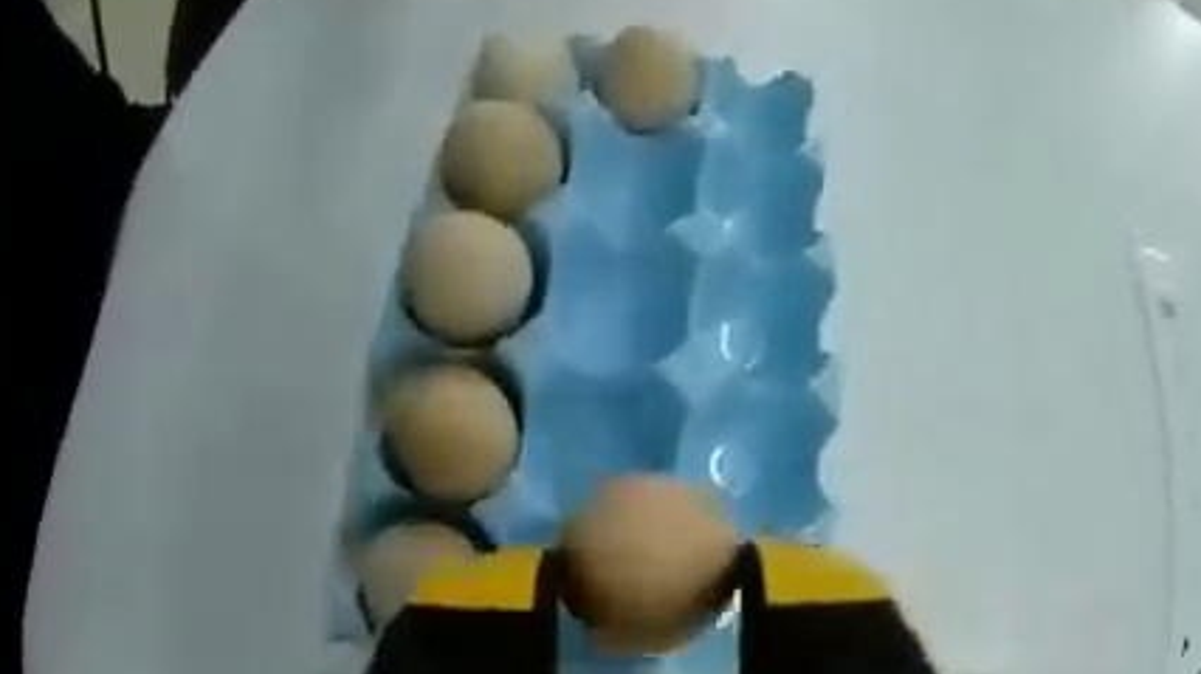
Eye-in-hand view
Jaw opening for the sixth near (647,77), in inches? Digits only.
1.6
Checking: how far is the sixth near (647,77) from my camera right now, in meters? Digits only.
0.220
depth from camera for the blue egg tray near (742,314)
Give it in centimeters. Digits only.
20.3
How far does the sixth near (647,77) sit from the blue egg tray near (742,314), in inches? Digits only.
3.8
